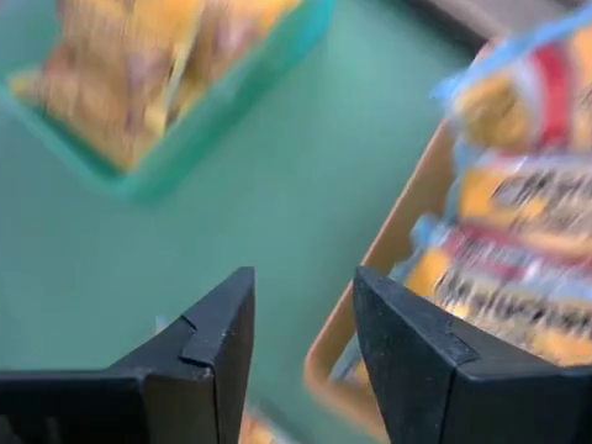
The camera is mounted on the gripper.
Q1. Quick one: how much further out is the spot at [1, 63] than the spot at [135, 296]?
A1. By about 6.6cm.

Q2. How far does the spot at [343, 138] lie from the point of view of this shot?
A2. I'd say 34.1cm.

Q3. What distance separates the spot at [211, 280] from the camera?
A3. That's 30.5cm.

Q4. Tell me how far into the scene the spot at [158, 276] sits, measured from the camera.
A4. Depth: 30.7cm.

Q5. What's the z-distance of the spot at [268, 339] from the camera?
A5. It's about 29.2cm away.

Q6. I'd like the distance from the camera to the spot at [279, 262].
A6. Close to 30.9cm.

